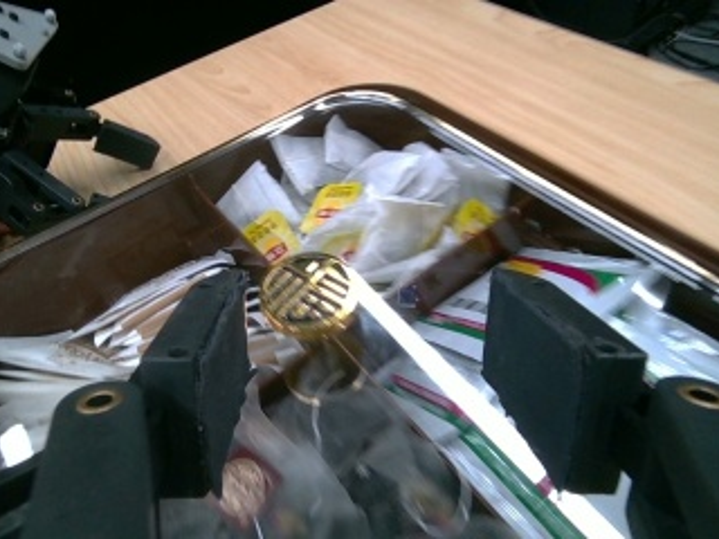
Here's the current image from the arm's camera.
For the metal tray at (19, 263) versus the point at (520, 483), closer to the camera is the point at (520, 483).
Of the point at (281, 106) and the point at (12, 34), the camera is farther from the point at (281, 106).
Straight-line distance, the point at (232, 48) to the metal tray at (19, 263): 0.328m.
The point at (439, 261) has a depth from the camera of 0.207m.
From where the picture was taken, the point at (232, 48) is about 0.460m away.
